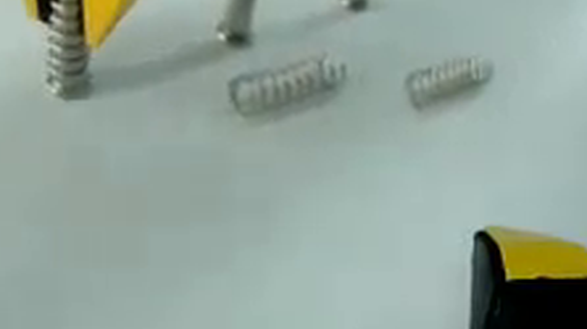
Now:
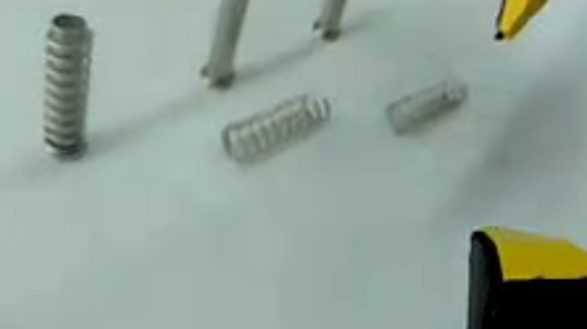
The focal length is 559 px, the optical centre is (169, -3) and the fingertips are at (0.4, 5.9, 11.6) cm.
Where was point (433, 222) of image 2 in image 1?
[443, 197]
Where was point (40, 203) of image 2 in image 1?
[45, 152]
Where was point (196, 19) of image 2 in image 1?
out of view
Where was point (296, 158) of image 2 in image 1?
[308, 119]
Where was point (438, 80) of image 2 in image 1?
[462, 56]
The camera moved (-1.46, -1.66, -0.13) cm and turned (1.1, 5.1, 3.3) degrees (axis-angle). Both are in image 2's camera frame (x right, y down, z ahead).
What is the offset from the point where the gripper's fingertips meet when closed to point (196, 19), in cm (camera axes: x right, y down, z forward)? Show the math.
Same point in image 1: out of view, so can't triangulate
Depth by eye ≈ 30.6 cm
Right of the camera = (x - centre x) · depth / focal length = (196 - 169) · 30.6 / 559 = 1.5 cm
Down from the camera = (y - centre y) · depth / focal length = (19 - (-3)) · 30.6 / 559 = 1.2 cm
From the fingertips = (right, down, depth) - fingertips = (1.5, 1.2, 30.6) - (0.4, 5.9, 11.6) = (1.1, -4.7, 19.0) cm
Between the fingers? no
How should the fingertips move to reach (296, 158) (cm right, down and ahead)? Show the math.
Same point in image 1: (308, 119)
Lens distortion: too large to triangulate
Depth by eye ≈ 22.1 cm
Right of the camera ≈ 5.3 cm
Down from the camera ≈ 6.7 cm
From the fingertips = (right, down, depth) - fingertips = (5.3, 6.7, 22.1) - (0.4, 5.9, 11.6) = (4.9, 0.8, 10.5) cm
Between the fingers? no
